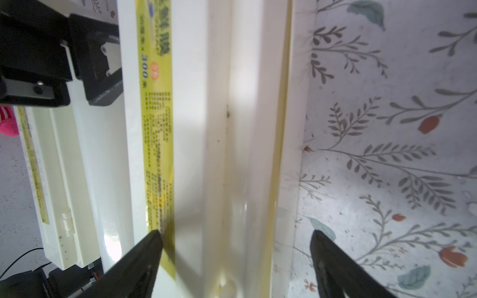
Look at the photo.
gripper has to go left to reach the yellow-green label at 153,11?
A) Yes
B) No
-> A) Yes
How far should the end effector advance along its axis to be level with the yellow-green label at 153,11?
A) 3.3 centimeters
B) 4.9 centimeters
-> A) 3.3 centimeters
